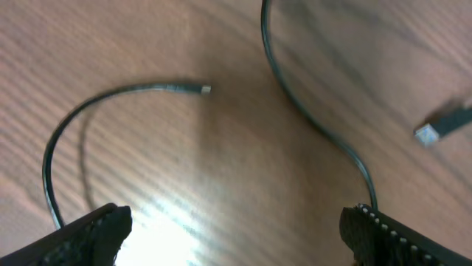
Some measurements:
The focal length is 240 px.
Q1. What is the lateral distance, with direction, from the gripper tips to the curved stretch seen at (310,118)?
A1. right by 59 millimetres

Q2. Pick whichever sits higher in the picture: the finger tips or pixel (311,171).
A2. pixel (311,171)

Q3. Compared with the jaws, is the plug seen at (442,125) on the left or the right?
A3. right

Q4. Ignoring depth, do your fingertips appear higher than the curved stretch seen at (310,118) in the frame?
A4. no

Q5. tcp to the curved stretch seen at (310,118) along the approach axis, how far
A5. 108 millimetres

